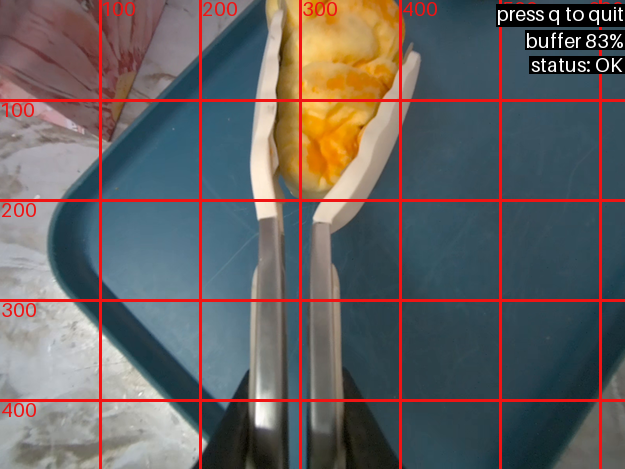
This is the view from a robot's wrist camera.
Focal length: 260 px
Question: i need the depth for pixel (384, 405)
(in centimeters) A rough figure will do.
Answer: 14 centimeters.

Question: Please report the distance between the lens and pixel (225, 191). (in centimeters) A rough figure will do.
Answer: 14 centimeters.

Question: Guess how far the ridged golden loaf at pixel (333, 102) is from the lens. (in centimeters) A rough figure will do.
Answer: 10 centimeters.

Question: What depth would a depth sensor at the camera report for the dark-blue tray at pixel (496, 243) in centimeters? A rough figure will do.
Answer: 16 centimeters.

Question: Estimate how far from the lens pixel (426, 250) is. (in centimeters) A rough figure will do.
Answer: 15 centimeters.

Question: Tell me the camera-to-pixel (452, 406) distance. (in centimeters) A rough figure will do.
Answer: 15 centimeters.

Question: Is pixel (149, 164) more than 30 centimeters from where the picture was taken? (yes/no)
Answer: No.

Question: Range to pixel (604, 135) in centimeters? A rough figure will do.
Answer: 17 centimeters.

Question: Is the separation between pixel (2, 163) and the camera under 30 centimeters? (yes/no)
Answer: Yes.

